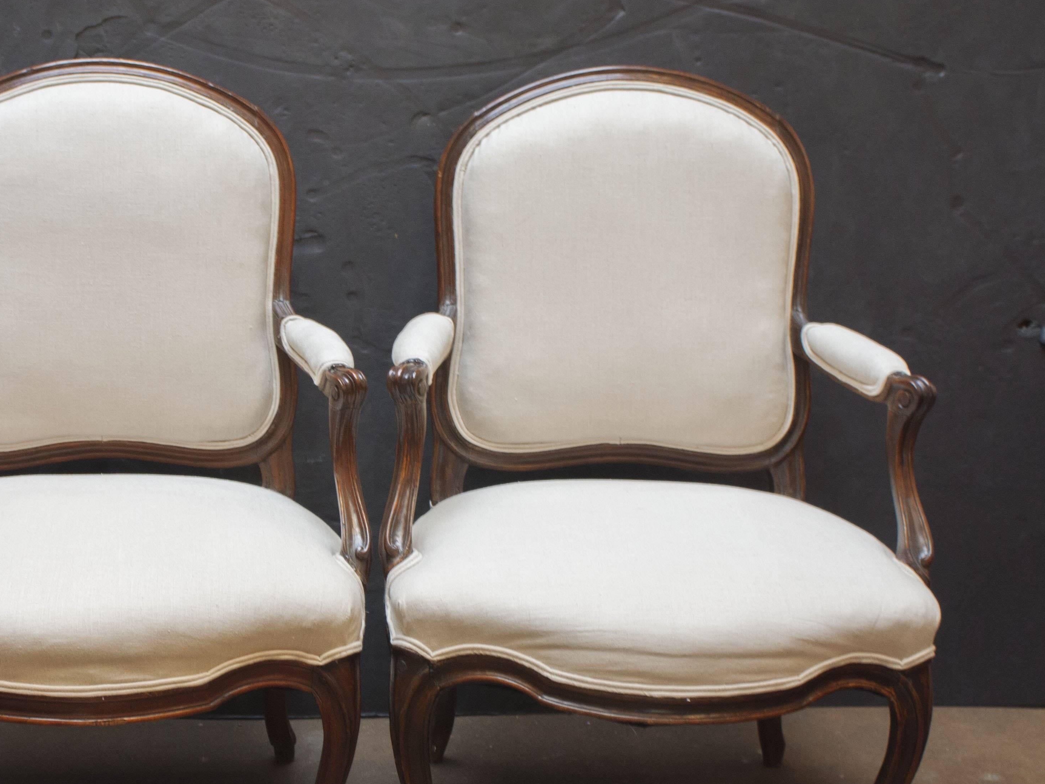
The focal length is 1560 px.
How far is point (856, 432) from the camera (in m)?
2.285
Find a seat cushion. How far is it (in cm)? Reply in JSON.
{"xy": [88, 583], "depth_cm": 160.7}
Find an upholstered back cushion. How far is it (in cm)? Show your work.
Location: (99, 267)
Endpoints: (99, 437), (104, 73)
Size in pixels = √((104 − 99)² + (437 − 73)²) = 364 px
Real size ≈ 46.1 cm
Depth = focal length × real size / size in pixels = 1560 × 46.1 / 364 = 197.6 cm
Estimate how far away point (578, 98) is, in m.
2.011
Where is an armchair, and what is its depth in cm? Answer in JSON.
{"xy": [89, 363], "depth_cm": 197.8}
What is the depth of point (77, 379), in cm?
198.0
